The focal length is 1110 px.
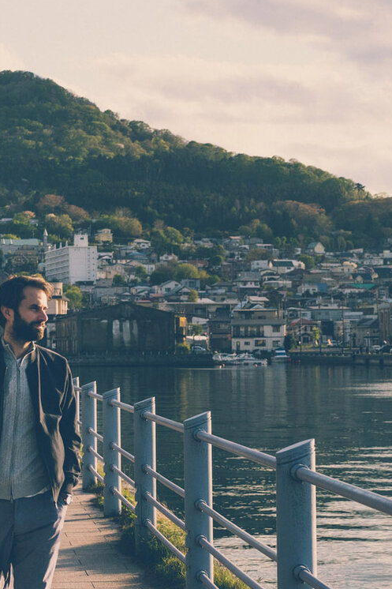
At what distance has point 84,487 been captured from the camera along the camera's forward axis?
12856 mm

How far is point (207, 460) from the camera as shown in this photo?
6201mm

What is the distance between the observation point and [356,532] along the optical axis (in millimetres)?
17225

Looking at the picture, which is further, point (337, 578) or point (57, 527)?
point (337, 578)

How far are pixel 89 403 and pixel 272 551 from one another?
28.5ft

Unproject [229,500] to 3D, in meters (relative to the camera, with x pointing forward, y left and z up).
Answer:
(21.34, -0.64, -4.00)

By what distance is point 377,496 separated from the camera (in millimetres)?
3800

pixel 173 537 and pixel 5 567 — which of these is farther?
pixel 173 537

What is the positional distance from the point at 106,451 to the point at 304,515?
639 centimetres

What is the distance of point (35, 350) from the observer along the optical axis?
454 centimetres

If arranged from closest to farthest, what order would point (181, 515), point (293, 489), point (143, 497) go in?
point (293, 489)
point (143, 497)
point (181, 515)

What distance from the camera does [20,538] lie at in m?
4.38

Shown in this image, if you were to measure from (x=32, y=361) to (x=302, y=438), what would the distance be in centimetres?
2962

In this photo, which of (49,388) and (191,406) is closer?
(49,388)

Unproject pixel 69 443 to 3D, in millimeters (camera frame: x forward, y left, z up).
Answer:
(4610, 531, -623)

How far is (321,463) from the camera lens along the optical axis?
27381 mm

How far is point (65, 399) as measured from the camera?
14.9 ft

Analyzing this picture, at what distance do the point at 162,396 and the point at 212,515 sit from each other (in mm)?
59139

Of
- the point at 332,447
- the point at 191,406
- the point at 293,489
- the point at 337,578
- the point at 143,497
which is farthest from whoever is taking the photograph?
the point at 191,406

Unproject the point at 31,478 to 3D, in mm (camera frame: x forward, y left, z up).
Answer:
(4376, 656, -733)

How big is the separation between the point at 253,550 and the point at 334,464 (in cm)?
1178

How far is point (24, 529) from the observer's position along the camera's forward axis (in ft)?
14.3

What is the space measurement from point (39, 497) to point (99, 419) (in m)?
43.4
